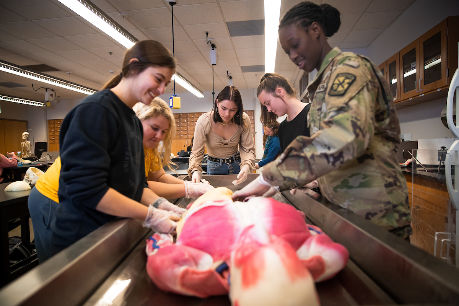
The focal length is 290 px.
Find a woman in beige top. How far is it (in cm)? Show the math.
Position in the image: (224, 139)
Edges: (218, 174), (231, 87)
Size in pixels = √((231 - 218)² + (174 - 87)²) = 88 px
True size ≈ 67.4 cm
Depth = focal length · true size / size in pixels = 290 · 67.4 / 88 = 222.1 cm
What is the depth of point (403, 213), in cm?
89.2
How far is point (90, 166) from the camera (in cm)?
81.7
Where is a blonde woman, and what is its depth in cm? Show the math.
Position in the image: (153, 154)
Edges: (147, 105), (177, 197)
Size in pixels = √((177 - 147)² + (197 - 105)²) = 97 px
True size ≈ 47.2 cm
Depth = focal length · true size / size in pixels = 290 · 47.2 / 97 = 141.1 cm
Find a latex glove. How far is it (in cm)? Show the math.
Position in the image: (252, 189)
Edges: (231, 198), (267, 182)
Size in pixels = √((267 - 231)² + (198 - 182)²) = 39 px
True size ≈ 13.7 cm
Depth = focal length · true size / size in pixels = 290 · 13.7 / 39 = 101.9 cm
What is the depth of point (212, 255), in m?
0.759
